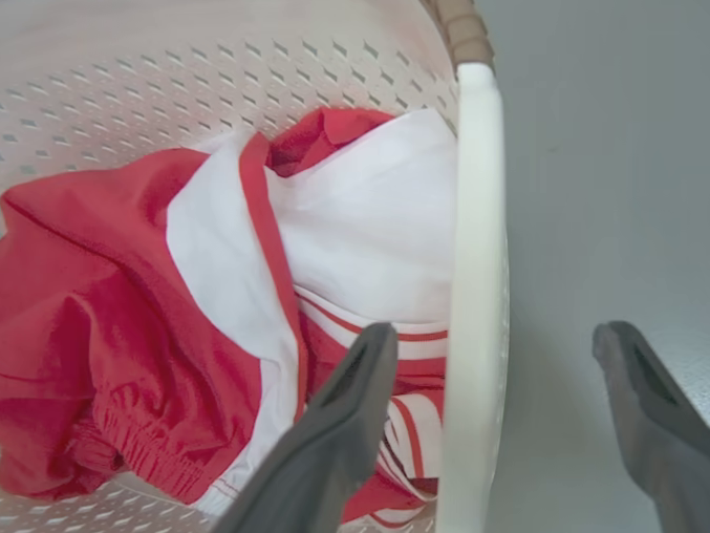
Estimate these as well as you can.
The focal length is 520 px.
The depth of point 612,176 is 24 centimetres.
The additional distance from the camera to point 543,186, beyond point 384,71, is 5 centimetres.
The picture puts point 146,294 at a depth of 26 centimetres.
